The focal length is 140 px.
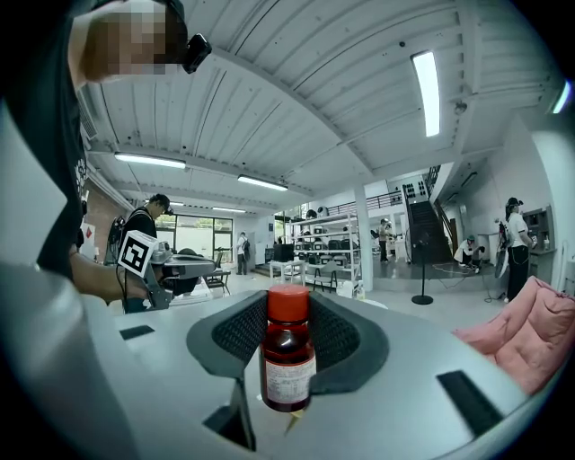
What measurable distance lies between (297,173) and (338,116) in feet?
6.04

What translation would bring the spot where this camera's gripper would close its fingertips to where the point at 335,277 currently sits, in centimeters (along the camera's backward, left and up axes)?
(-273.3, -105.4, -105.0)

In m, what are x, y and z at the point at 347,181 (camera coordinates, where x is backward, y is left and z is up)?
(-3.559, -1.653, 1.271)

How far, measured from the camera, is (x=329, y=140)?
2.12m

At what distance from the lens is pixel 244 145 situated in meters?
2.18

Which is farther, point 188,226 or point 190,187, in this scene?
point 188,226

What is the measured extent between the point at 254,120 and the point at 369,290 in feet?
13.81

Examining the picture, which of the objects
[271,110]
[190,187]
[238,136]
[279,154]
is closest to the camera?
[271,110]

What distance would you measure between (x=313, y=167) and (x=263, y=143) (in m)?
1.33

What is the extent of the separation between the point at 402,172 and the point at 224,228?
671.8 cm

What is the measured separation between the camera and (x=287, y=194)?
479.8 cm

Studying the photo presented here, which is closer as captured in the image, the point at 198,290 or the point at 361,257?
the point at 198,290

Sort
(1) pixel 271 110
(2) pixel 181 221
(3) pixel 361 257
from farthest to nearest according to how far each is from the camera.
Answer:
(2) pixel 181 221
(3) pixel 361 257
(1) pixel 271 110

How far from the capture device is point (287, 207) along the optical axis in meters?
5.43

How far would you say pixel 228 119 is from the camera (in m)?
1.58

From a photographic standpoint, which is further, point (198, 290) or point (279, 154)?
point (279, 154)

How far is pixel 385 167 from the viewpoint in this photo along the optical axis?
2.77 m

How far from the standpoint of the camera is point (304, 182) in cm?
389.3

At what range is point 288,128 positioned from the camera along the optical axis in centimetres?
184.1

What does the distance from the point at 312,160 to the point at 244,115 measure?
5.357 feet

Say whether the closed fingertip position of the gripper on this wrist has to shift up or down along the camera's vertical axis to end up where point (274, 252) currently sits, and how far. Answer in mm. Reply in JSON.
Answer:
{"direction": "down", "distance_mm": 680}

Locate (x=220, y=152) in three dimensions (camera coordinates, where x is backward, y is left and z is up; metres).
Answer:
(-2.295, 1.302, 1.448)

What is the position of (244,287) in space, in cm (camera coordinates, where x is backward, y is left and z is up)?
(-403.2, 137.1, -189.4)

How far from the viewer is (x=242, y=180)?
2689 millimetres

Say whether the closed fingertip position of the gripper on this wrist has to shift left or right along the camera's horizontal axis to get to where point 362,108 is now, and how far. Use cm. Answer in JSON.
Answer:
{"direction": "right", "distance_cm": 101.9}

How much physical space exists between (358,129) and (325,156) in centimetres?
90.0

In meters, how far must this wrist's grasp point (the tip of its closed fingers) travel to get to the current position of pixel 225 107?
2.21
